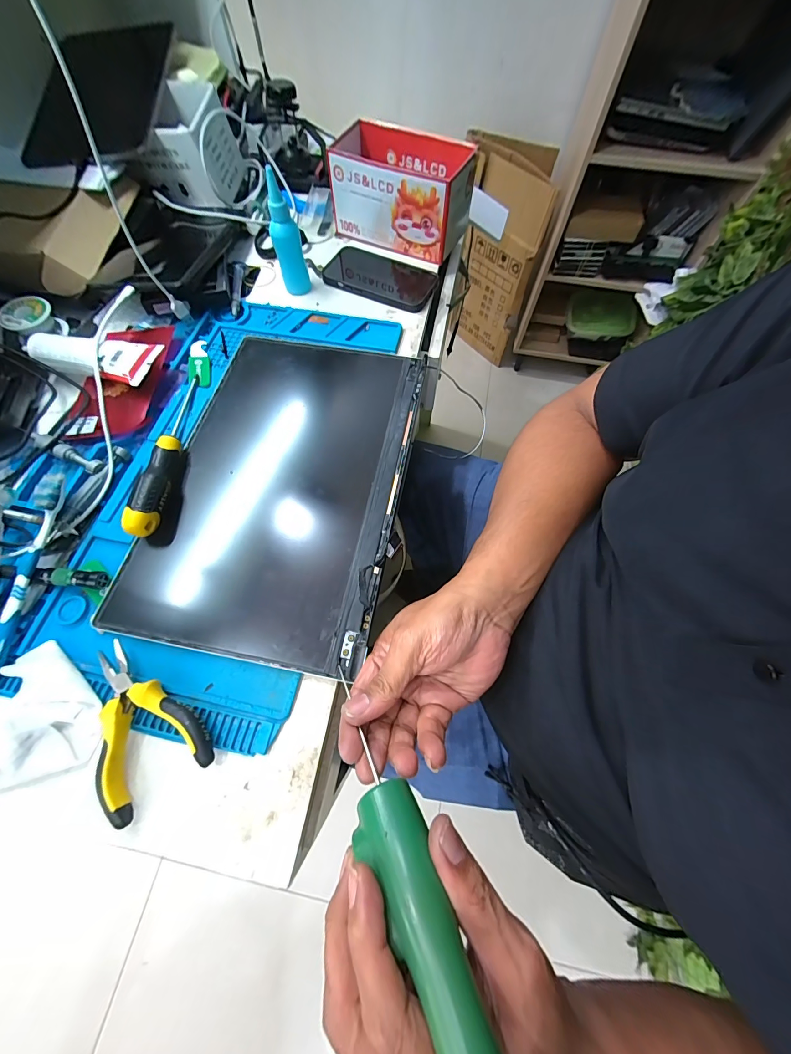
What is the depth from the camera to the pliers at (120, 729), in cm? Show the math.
Edges: (117, 639), (117, 830)
Real span across the line of sight ≈ 14.2 cm
Apparent span = 830 − 639 = 191 px
Focal length ≈ 360 px
Distance from the camera = focal length × real span ÷ apparent span = 360 × 14.2 ÷ 191 = 26.8 cm
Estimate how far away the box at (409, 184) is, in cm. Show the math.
Edges: (328, 169), (470, 203)
Real span across the line of sight ≈ 20.2 cm
Apparent span = √((470 − 328)² + (203 − 169)²) = 146 px
Distance from the camera = focal length × real span ÷ apparent span = 360 × 20.2 ÷ 146 = 49.8 cm
